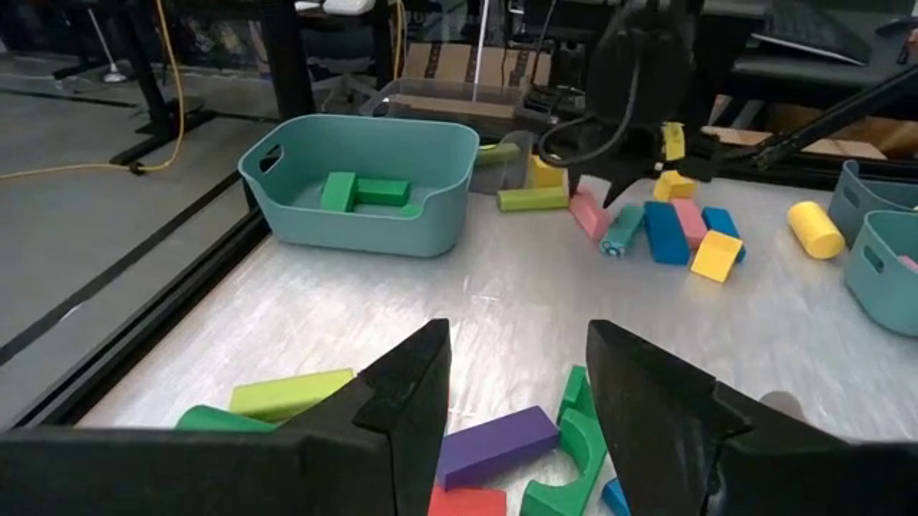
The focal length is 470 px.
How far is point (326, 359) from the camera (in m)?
0.34
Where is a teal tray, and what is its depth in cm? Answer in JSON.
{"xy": [416, 151], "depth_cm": 49.1}
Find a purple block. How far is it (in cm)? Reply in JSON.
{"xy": [492, 446], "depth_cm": 26.0}
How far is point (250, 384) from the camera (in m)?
0.30
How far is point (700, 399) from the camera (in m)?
0.07
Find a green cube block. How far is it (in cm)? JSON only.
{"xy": [380, 192], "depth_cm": 48.6}
